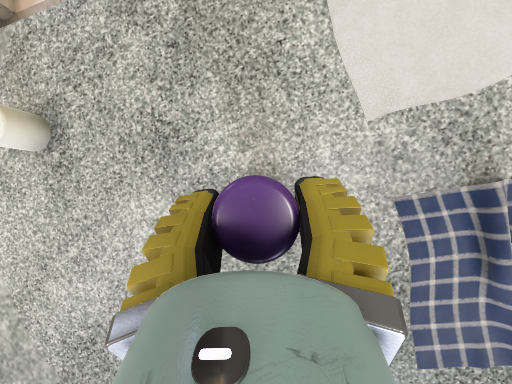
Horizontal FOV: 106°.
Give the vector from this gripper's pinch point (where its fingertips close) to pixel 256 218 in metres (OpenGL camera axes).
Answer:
(-0.001, 0.000, 0.023)

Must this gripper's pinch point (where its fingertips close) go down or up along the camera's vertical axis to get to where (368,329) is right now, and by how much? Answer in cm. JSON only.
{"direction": "down", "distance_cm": 1.9}

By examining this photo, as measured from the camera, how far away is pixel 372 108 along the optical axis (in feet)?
0.801

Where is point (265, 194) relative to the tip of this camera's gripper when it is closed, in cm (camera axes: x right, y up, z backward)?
(0.3, 1.2, 2.4)

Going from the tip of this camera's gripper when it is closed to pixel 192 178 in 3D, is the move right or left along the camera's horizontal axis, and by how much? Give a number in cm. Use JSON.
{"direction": "left", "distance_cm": 9.2}

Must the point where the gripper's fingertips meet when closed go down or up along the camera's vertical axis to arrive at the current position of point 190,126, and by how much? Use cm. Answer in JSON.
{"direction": "up", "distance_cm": 10.5}

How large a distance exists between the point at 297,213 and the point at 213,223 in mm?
43

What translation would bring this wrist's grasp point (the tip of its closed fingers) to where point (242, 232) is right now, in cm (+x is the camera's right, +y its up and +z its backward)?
(-0.8, -0.7, 2.2)

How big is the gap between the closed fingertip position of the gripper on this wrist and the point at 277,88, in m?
0.206

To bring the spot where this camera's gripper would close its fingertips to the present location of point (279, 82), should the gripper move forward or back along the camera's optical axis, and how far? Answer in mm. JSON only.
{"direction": "forward", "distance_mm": 137}

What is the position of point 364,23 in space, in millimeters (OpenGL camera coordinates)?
(137, 212, -241)

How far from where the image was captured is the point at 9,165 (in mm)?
300

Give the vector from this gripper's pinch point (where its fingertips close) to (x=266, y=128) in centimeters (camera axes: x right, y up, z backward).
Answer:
(1.3, 9.9, -14.1)

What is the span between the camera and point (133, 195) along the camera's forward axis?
0.281 meters

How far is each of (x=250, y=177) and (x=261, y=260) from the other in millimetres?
42

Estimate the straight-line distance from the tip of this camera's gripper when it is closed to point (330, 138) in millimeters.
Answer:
185

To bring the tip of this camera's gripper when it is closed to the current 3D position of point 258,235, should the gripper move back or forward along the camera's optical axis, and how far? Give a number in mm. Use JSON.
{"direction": "back", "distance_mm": 23}

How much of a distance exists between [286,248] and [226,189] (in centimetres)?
4.2

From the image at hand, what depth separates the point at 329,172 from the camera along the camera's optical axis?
0.830 ft

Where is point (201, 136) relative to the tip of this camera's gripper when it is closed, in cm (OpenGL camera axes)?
(-7.8, 9.1, -15.0)
